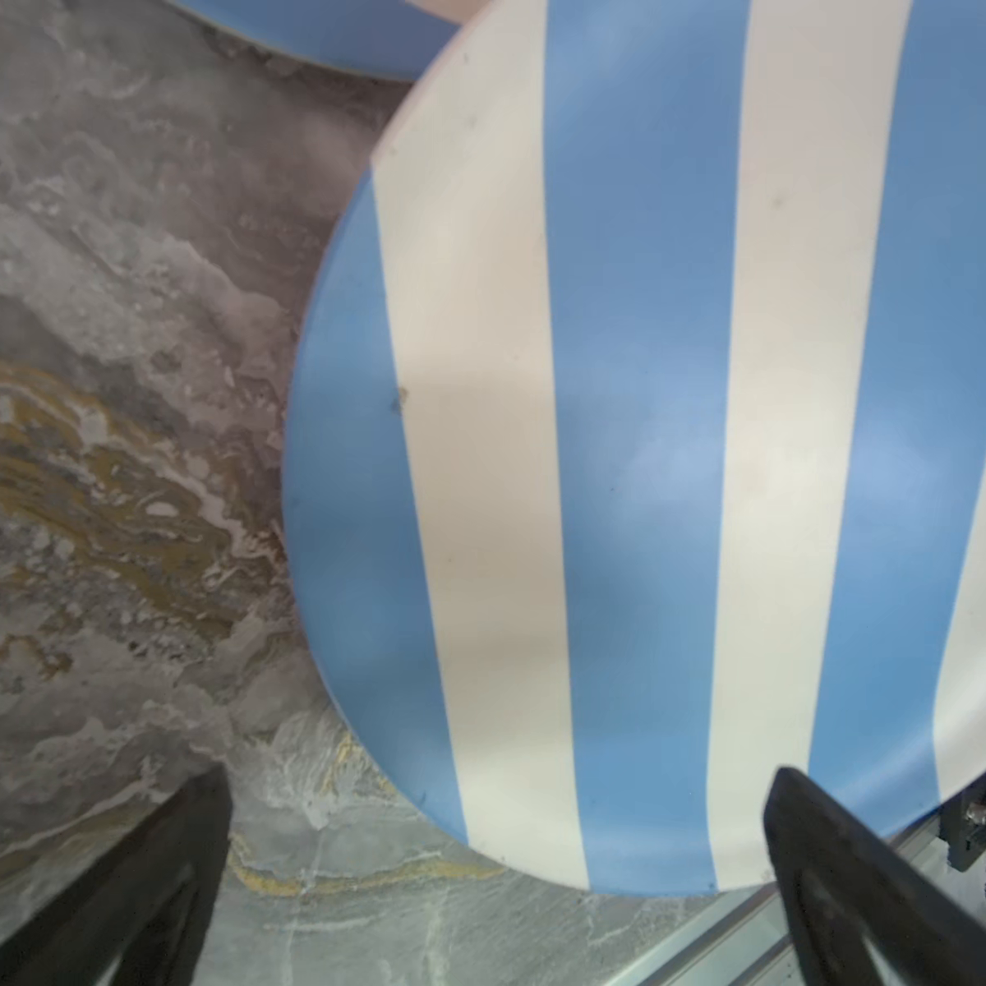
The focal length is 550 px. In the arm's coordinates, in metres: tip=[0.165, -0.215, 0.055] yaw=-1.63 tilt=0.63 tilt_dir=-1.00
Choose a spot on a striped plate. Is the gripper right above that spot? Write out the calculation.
Striped plate: pixel (769, 278)
Going straight down, the gripper lands at: (423, 721)
Offset right in the image ≈ 0.054 m
Offset up in the image ≈ 0.084 m
Image right, in the arm's axes = (cos(yaw), sin(yaw)) = (cos(-1.63), sin(-1.63)) = (-0.059, -0.998)
Image up, in the arm's axes = (-sin(yaw), cos(yaw)) = (0.998, -0.059)
Move = offset right × image right + offset up × image up = 0.054 × (-0.059, -0.998) + 0.084 × (0.998, -0.059) = (0.081, -0.059) m
Goal = tip + move = (0.165, -0.215) + (0.081, -0.059) = (0.246, -0.274) m
Length of the move = √(0.081² + (-0.059)²) = 0.100 m
Lined up (within 0.02 m)? 0.100 ≥ 0.02, so no
